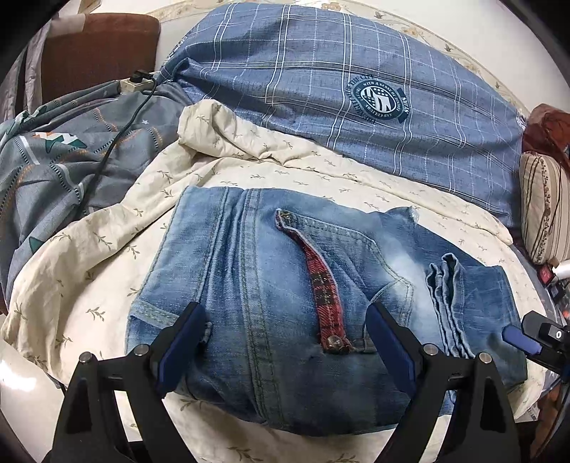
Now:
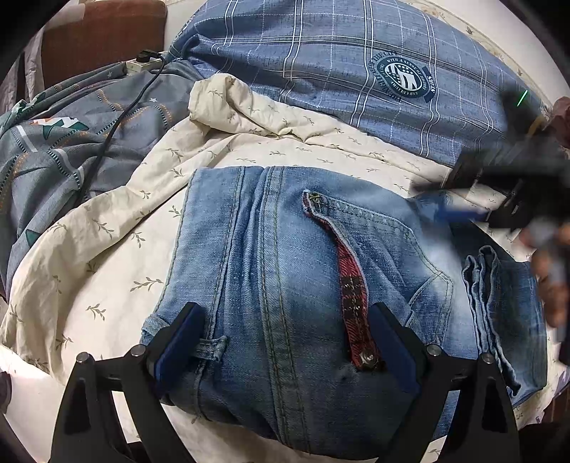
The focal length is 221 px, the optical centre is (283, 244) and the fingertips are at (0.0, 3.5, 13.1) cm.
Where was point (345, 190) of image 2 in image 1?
[313, 209]
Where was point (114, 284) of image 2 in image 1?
[112, 290]
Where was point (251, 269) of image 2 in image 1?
[233, 265]
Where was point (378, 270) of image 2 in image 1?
[342, 271]
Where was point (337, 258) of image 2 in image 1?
[305, 260]
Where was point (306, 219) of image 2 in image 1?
[278, 231]
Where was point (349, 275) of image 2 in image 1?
[317, 272]
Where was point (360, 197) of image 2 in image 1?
[327, 214]
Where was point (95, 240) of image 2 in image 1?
[95, 251]
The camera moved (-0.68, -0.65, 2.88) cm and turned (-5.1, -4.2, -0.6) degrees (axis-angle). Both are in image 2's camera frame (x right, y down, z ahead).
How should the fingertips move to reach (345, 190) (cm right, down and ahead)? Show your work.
Same point in image 1: (313, 209)
Lens distortion: too large to triangulate
Depth by eye ≈ 15.9 cm
Right of the camera ≈ 4.7 cm
Down from the camera ≈ -4.1 cm
Offset = (right, down, depth) − fingertips = (4.7, -4.1, 15.9) − (0.0, 3.5, 13.1) = (4.7, -7.6, 2.8) cm
Between the fingers? no
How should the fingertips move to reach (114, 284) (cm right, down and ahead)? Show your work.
Same point in image 1: (112, 290)
Lens distortion: too large to triangulate
Depth by eye ≈ 13.7 cm
Right of the camera ≈ -13.6 cm
Down from the camera ≈ 3.2 cm
Offset = (right, down, depth) − fingertips = (-13.6, 3.2, 13.7) − (0.0, 3.5, 13.1) = (-13.6, -0.3, 0.6) cm
Between the fingers? no
